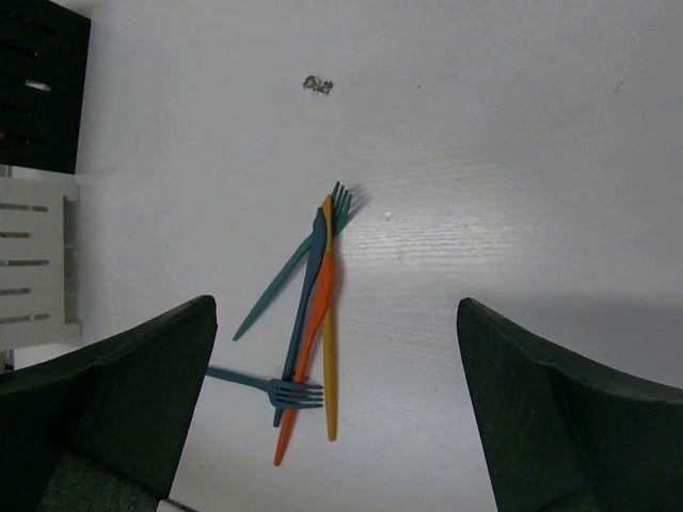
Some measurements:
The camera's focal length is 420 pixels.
Question: please estimate depth for the small dark crumb @ column 318, row 83
Answer: 0.330 m

Question: Which one is closer to the lens, the spot at pixel column 10, row 245 or the spot at pixel column 407, row 190, in this image?
Answer: the spot at pixel column 407, row 190

Question: Judging by depth only, is the spot at pixel column 612, row 148 nearer to the viewer than the spot at pixel column 407, row 155? (Y/N)
Answer: Y

Question: Which one is closer up, the spot at pixel column 70, row 347 or the spot at pixel column 359, row 489?
Answer: the spot at pixel column 359, row 489

